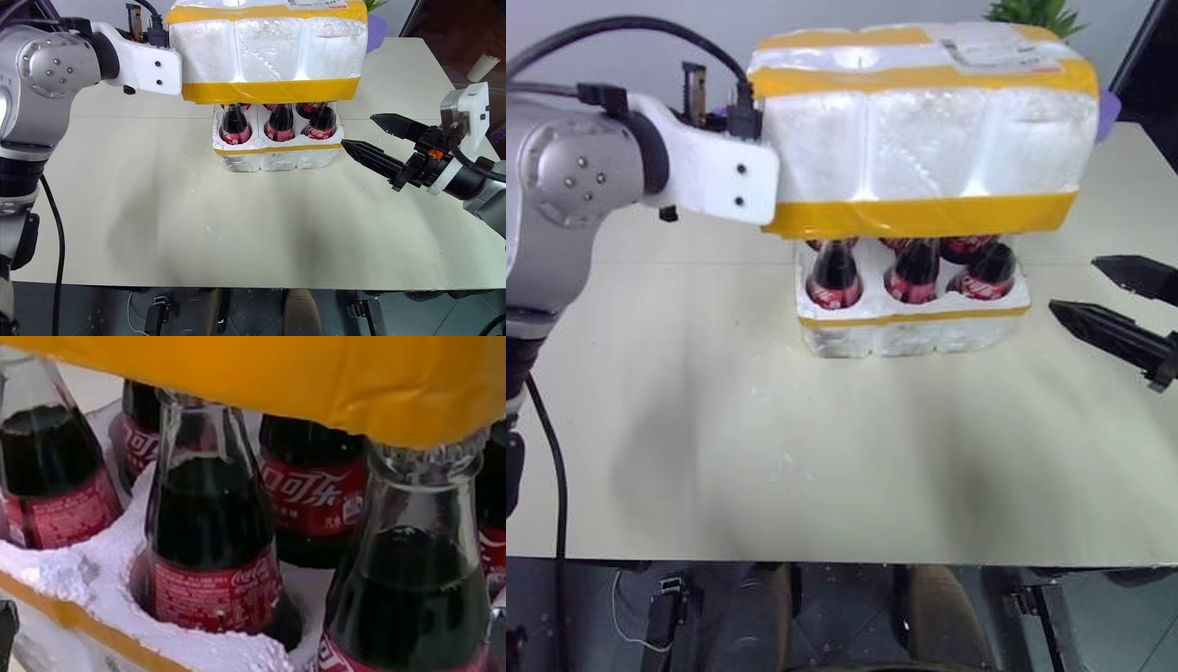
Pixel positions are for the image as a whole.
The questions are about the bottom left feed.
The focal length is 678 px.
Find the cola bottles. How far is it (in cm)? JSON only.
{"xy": [204, 549], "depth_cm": 23.6}
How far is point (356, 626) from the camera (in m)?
0.201
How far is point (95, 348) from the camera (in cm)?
15.5
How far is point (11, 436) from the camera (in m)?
0.280
